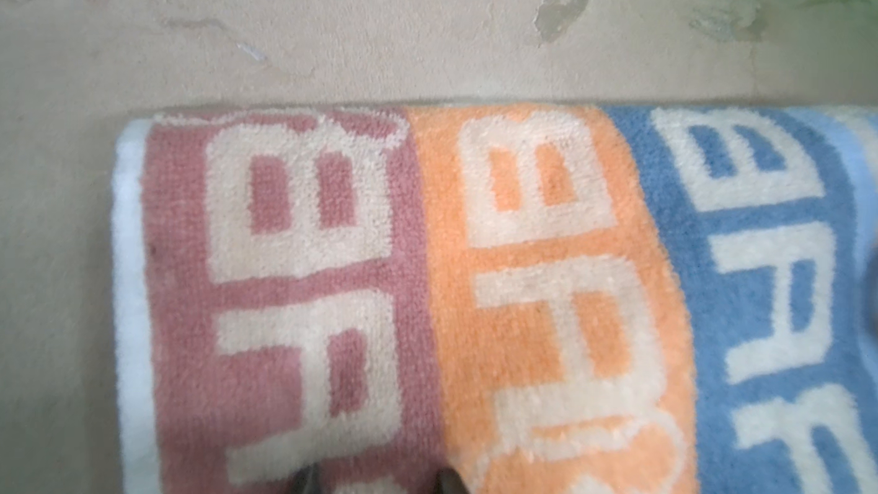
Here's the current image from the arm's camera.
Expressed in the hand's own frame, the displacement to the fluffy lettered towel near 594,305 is 2.2 inches to the right, 0.9 inches up and 0.8 inches forward.
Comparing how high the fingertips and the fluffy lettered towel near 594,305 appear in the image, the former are lower.
